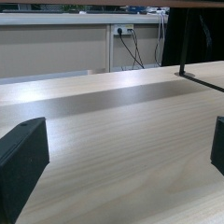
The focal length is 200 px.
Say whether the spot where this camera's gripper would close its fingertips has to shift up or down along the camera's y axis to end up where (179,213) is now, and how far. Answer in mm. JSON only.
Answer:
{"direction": "down", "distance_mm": 55}

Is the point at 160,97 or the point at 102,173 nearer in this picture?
the point at 102,173

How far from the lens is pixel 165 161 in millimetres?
168

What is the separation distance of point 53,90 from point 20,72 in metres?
1.07

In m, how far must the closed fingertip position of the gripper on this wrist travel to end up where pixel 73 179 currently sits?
0.07

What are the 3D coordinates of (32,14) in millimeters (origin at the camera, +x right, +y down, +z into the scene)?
(-493, -603, 1251)

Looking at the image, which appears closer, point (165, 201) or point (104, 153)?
point (165, 201)

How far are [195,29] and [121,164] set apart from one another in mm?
1402

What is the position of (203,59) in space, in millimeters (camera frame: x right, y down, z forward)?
(594, -341, 1302)

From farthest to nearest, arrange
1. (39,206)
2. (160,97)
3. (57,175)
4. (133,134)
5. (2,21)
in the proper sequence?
(2,21) → (160,97) → (133,134) → (57,175) → (39,206)

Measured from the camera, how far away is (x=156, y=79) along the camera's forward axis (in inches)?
15.01

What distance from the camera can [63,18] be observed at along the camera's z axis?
4.135 ft

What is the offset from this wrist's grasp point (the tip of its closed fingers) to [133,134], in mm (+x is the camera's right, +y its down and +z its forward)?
(12, 16, 92)

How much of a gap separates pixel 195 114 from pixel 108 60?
4.396 feet

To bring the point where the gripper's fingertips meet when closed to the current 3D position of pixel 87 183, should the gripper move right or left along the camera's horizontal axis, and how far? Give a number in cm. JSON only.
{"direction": "left", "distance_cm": 2.8}

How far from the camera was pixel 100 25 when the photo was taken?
1.40 meters

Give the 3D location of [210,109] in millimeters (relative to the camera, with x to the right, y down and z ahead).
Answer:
(130, -3, 265)

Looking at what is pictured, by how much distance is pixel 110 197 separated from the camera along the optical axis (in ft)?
0.44

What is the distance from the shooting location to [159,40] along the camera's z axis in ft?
5.61

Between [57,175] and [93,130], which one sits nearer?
[57,175]

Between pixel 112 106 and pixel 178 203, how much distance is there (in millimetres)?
158

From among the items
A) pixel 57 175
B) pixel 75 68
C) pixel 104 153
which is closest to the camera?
pixel 57 175

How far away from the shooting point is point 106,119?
0.774ft

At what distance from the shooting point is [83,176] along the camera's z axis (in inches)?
5.93

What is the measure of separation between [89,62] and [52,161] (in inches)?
53.60

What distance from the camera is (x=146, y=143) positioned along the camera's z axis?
0.19 metres

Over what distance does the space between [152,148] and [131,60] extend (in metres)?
1.54
